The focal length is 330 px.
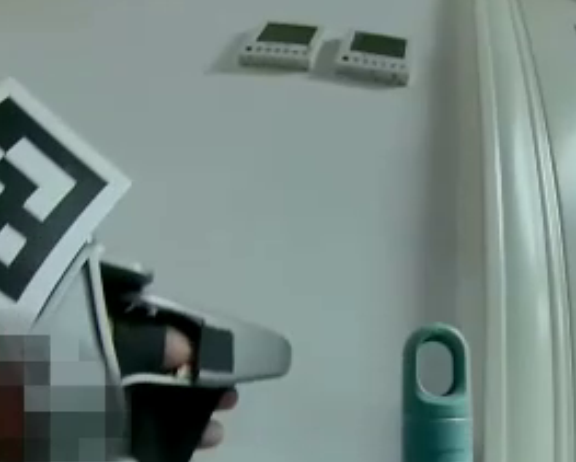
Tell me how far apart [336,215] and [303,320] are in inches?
3.84

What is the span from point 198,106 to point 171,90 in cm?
5.0

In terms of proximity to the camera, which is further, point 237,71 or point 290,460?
point 237,71

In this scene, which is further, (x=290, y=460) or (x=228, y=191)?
(x=228, y=191)

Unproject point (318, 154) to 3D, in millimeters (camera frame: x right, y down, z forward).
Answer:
(27, -74, 336)

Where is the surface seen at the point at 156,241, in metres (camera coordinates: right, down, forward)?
(-0.114, 0.006, 0.309)

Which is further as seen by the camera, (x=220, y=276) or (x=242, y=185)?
(x=242, y=185)

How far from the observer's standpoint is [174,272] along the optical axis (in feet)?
0.96

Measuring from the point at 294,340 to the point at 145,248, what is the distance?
15.5 cm

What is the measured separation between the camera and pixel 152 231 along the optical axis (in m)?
0.32

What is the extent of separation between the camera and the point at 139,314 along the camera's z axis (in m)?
0.14

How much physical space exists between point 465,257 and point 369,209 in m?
0.10

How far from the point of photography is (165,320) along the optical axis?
14.1 centimetres

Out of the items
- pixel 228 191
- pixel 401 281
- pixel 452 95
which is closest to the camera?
pixel 401 281

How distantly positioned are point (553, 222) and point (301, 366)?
28.8cm

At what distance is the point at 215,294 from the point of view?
276 millimetres

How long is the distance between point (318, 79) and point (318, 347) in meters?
0.30

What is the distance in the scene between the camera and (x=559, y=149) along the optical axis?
0.33 m

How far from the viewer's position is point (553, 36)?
0.47 metres

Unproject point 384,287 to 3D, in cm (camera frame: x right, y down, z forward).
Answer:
(7.5, 4.5, 26.0)

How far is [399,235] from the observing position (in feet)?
0.93

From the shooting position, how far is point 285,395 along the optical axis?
0.23 metres

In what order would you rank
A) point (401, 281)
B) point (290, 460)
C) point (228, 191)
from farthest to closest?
point (228, 191)
point (401, 281)
point (290, 460)
